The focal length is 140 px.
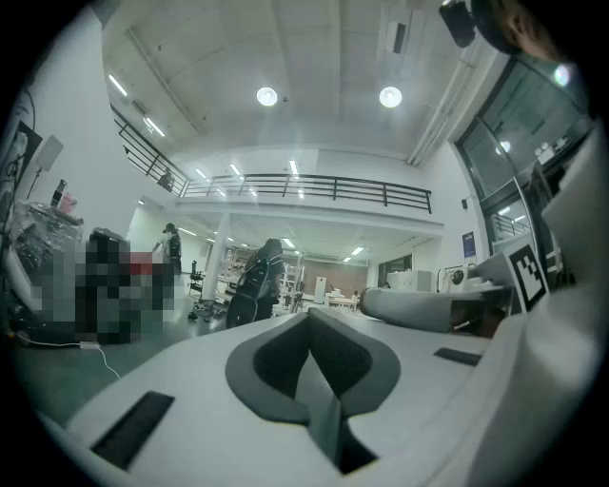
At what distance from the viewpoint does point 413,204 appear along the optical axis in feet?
10.283

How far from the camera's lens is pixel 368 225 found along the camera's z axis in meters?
2.919

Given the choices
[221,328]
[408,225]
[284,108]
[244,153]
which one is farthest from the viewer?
[244,153]

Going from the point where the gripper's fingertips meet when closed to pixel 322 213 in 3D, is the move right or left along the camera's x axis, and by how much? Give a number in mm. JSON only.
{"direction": "right", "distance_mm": 326}

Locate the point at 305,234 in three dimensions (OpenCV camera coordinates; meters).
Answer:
(-0.024, -0.251, 4.898)

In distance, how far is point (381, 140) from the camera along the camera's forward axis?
3.413m

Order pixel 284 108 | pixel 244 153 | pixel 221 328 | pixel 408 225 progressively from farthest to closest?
1. pixel 244 153
2. pixel 284 108
3. pixel 408 225
4. pixel 221 328

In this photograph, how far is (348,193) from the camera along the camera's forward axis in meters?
3.367

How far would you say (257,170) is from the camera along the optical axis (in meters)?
5.694

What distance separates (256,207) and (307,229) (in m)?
1.777

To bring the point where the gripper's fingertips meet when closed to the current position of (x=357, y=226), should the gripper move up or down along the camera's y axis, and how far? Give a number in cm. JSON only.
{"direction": "up", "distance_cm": 38.2}

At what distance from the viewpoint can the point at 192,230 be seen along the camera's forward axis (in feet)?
18.710

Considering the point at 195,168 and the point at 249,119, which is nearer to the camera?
the point at 249,119

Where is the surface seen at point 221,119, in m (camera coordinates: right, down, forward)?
(-2.984, -4.293, 3.692)

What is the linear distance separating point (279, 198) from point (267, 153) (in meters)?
2.874

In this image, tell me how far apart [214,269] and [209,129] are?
5264mm

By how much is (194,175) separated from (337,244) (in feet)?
25.221

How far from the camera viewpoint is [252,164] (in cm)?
533.6

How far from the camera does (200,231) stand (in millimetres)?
5999

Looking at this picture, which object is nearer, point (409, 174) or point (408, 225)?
point (408, 225)

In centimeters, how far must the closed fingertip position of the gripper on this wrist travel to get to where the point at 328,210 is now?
308.5

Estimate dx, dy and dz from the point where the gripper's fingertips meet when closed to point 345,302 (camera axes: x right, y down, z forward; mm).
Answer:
(1379, 2115, 4674)

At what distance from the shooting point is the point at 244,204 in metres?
3.343

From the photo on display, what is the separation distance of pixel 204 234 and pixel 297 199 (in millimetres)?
5703

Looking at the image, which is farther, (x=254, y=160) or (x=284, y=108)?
(x=254, y=160)

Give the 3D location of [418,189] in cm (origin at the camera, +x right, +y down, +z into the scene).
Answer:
(297.4, -139.2, 316.6)

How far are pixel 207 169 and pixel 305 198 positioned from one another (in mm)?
5810
